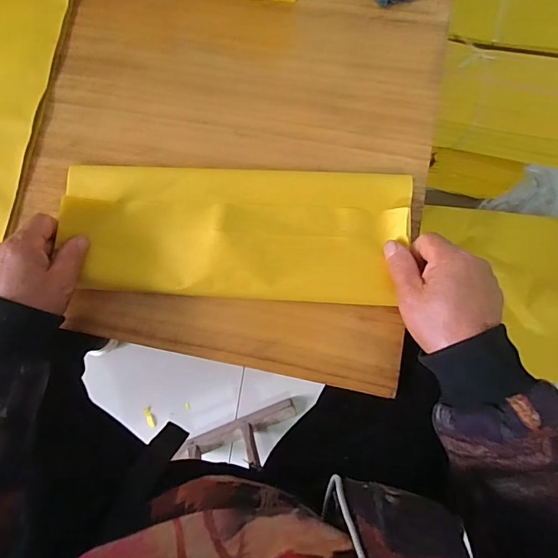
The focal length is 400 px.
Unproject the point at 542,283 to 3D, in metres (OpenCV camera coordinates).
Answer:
(0.484, 0.002, 0.790)

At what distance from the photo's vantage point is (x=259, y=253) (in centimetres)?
34.6

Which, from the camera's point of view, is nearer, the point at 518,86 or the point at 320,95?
the point at 320,95

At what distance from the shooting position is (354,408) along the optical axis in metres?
0.408

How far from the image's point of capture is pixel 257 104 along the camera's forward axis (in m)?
0.378

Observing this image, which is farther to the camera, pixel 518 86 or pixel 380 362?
pixel 518 86

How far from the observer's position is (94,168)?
0.362m

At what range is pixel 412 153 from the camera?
0.372 m

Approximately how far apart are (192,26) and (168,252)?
9.55 inches

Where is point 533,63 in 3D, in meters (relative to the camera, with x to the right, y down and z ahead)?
(0.372, -0.322, 0.597)

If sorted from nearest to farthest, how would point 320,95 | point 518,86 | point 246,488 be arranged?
point 246,488
point 320,95
point 518,86

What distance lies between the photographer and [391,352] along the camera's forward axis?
36.6cm

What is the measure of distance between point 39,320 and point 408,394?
0.326 metres

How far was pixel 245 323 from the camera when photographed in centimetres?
36.2

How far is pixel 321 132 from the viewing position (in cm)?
37.5

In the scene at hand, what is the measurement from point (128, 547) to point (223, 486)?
8.7 centimetres

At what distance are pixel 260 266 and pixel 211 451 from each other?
0.570 metres

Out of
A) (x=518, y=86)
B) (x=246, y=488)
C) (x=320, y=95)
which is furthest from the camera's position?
(x=518, y=86)

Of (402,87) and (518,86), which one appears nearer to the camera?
(402,87)

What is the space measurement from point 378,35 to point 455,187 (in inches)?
15.78

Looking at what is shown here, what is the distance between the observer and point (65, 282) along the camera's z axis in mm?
311

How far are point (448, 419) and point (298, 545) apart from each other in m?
0.132

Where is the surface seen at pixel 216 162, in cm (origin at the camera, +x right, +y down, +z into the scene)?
(-6.2, -11.5, 37.3)
